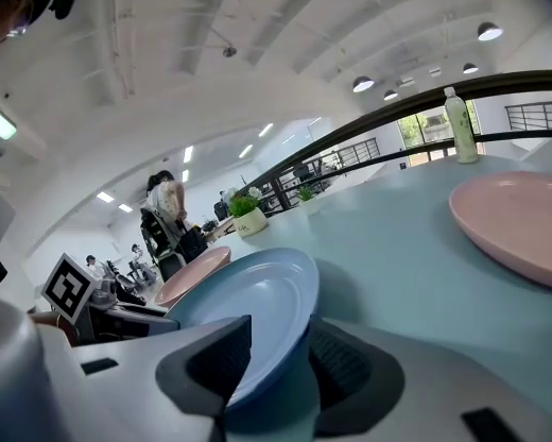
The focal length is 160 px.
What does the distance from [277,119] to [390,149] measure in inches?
217.83

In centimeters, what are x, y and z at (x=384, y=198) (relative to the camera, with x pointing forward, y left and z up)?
(33.8, -25.8, 5.9)

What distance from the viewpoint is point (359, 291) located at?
149 millimetres

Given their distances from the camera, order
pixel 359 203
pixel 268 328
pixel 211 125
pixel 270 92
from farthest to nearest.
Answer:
pixel 270 92 → pixel 211 125 → pixel 359 203 → pixel 268 328

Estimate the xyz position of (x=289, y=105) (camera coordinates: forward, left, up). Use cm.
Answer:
(362.0, -31.1, 290.6)

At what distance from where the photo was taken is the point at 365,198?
39.4cm

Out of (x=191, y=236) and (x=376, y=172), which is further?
(x=376, y=172)

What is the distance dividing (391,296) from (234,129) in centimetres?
340.0

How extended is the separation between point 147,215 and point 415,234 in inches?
61.93

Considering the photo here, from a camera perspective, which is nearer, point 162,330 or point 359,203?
point 162,330

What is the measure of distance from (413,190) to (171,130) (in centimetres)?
311.1

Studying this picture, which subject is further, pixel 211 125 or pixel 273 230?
pixel 211 125

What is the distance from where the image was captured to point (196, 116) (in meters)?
2.436

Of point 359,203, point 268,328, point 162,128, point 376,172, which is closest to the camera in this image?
point 268,328

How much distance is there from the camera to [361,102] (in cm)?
512.8

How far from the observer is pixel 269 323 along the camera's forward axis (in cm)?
13.8

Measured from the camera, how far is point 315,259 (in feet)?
0.807

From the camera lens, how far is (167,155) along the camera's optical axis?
2.291 metres

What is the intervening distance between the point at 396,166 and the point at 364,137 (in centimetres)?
183.4

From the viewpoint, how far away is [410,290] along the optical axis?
0.377ft

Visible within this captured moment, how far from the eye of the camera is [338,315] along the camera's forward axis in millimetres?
135

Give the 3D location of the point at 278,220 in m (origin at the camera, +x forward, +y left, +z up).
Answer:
(0.585, -0.009, 0.002)

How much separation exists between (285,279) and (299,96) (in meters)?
5.076
